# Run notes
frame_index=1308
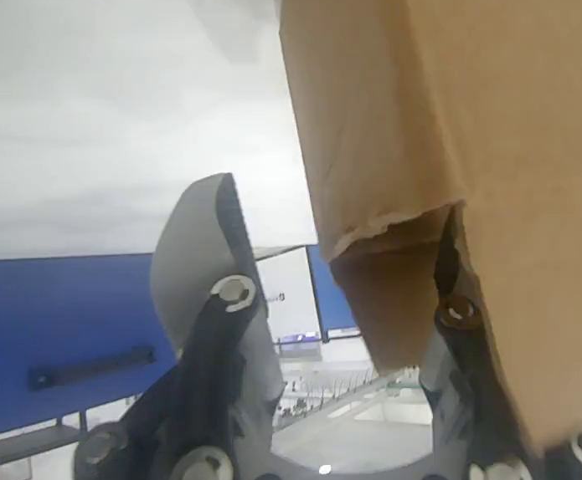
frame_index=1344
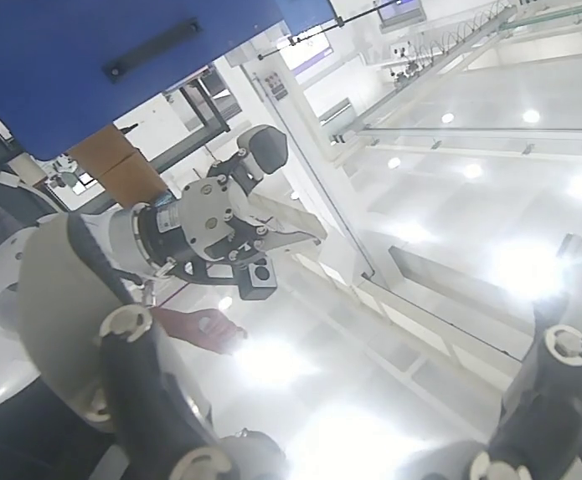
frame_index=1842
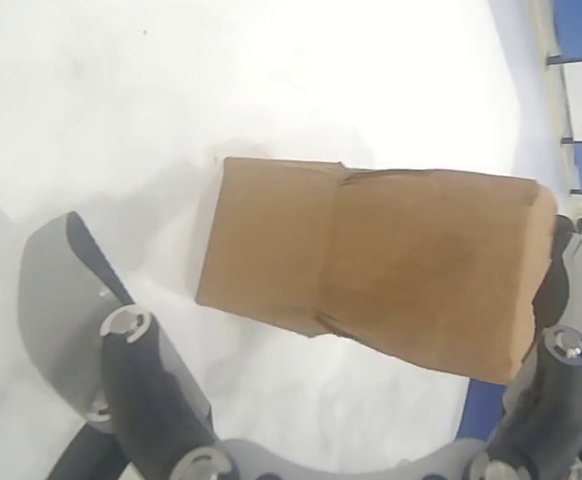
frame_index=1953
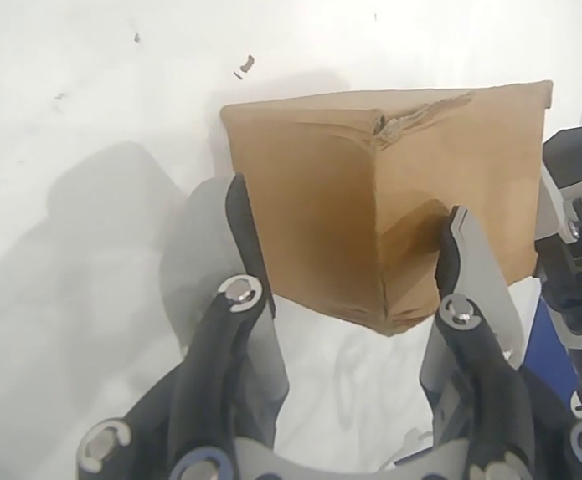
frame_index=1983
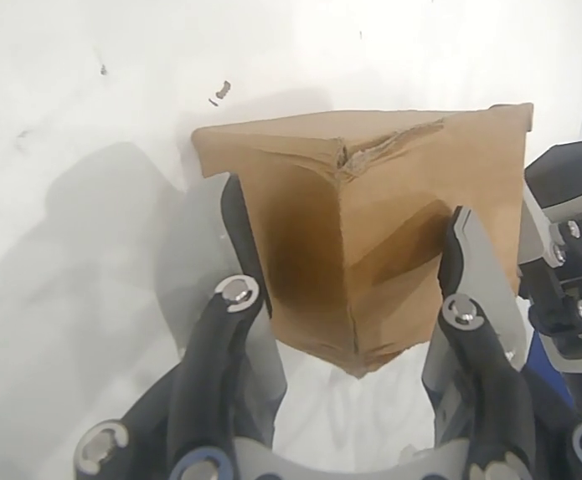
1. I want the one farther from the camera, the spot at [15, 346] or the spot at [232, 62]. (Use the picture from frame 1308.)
The spot at [15, 346].
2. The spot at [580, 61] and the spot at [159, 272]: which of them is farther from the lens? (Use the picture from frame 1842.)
The spot at [580, 61].
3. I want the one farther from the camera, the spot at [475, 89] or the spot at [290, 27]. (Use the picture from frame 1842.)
The spot at [475, 89].
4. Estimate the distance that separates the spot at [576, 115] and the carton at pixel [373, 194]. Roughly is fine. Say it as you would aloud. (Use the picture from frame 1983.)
Five hundred fifty-one millimetres.
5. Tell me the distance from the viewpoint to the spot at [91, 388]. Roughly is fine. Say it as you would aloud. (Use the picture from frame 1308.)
Five hundred forty-seven millimetres.
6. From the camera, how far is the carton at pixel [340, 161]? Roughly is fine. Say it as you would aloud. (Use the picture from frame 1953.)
One hundred fourteen millimetres.
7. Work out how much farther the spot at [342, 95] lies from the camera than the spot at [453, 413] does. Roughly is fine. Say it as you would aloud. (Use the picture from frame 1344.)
Two thousand forty-nine millimetres.
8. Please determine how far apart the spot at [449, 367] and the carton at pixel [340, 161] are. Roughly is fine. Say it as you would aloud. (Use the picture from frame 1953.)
Sixty-two millimetres.
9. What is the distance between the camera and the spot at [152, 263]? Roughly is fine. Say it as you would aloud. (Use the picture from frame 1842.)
Two hundred three millimetres.
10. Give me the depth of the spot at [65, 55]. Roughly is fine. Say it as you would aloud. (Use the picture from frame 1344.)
Five hundred eight millimetres.
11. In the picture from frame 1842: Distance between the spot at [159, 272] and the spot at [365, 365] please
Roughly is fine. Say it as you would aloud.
Two hundred twenty-eight millimetres.
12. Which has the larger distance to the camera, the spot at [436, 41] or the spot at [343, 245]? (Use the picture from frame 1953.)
The spot at [436, 41].
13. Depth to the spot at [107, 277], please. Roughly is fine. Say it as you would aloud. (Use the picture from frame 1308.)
Five hundred thirty-four millimetres.
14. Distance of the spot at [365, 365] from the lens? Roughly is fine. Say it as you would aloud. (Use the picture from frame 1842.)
Three hundred sixty-four millimetres.
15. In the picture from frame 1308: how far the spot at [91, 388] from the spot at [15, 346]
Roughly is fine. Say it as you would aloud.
One hundred eight millimetres.
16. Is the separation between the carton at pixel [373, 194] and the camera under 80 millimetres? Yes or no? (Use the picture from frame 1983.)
No.
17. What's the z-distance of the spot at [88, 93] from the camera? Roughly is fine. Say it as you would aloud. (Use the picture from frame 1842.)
One hundred seventy-two millimetres.
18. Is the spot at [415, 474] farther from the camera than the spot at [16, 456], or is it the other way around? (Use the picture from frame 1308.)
The spot at [16, 456].
